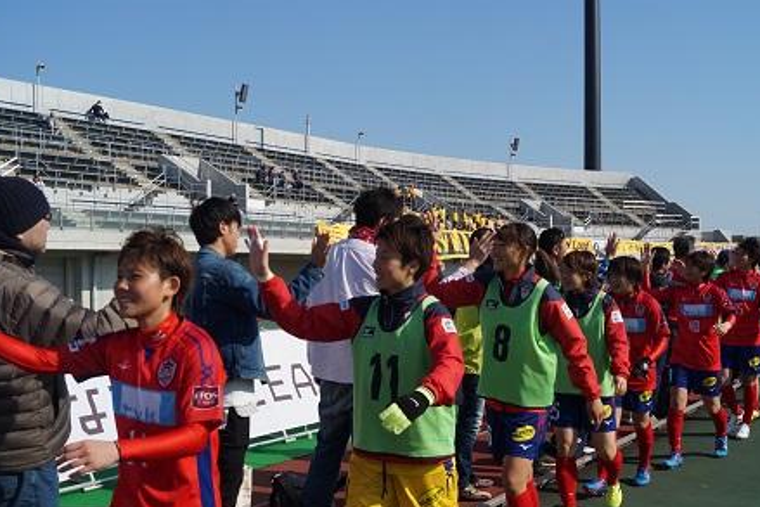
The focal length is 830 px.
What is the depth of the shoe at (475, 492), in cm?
514.7
